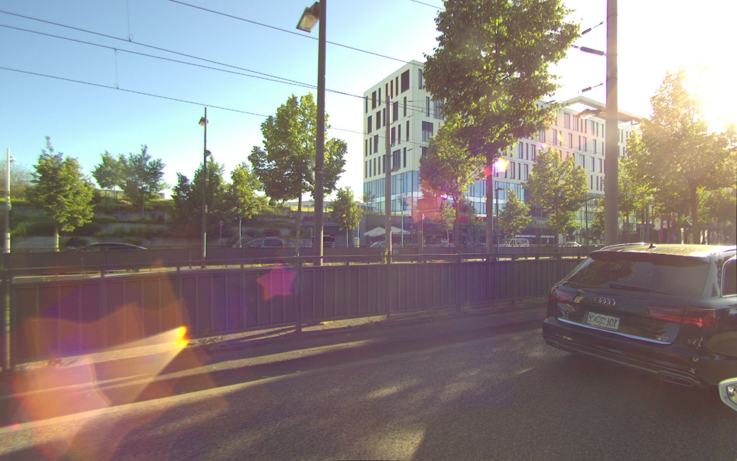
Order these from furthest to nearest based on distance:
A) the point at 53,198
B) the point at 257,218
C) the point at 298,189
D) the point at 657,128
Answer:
the point at 257,218 → the point at 53,198 → the point at 298,189 → the point at 657,128

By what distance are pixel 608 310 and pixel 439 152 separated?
18712 millimetres

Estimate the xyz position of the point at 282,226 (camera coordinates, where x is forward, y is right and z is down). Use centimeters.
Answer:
(4899, -1150, -83)

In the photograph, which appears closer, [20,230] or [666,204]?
[20,230]

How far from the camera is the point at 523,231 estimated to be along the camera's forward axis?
210ft

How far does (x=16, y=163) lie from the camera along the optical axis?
37968 mm

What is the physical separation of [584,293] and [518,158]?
215ft

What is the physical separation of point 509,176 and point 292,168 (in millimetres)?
53112

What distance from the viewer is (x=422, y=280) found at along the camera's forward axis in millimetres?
6074

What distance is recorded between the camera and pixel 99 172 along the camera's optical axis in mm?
46871

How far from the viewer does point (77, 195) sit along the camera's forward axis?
22.1 m

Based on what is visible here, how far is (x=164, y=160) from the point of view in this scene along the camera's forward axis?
1601 inches

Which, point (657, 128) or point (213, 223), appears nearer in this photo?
point (657, 128)

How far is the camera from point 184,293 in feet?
14.1

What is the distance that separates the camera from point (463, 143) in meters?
7.92

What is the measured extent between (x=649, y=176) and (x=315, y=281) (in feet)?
41.7

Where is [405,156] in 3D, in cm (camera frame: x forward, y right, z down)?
(5284, 483, -1038)

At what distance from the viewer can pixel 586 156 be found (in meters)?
74.1

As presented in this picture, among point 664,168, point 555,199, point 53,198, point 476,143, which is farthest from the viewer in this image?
point 555,199

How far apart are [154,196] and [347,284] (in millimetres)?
49437

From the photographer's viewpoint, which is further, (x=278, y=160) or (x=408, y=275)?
(x=278, y=160)

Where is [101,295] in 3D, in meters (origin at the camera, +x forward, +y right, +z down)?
(3.85, -2.75, 0.60)

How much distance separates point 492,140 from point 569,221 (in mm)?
45156
